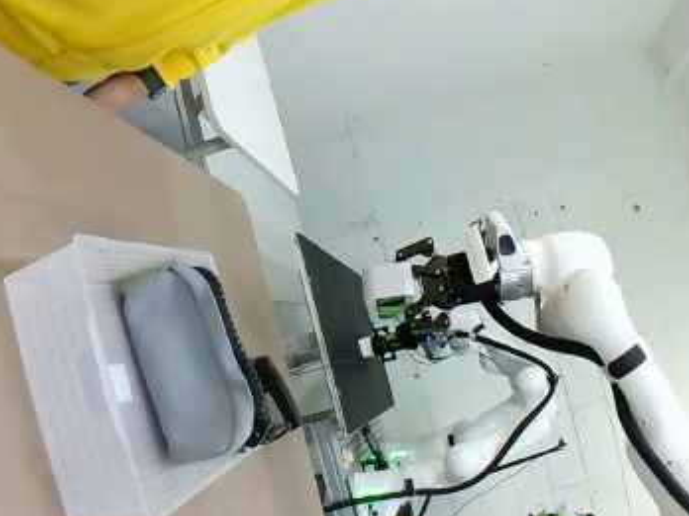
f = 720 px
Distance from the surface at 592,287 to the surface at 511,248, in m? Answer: 0.127 m.
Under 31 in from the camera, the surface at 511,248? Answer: No.
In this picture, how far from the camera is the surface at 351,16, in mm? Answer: 2817 mm.
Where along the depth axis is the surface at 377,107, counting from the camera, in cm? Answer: 360.2 cm.
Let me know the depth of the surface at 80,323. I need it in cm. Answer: 47.6 cm.
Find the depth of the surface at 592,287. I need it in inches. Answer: 37.8 in.
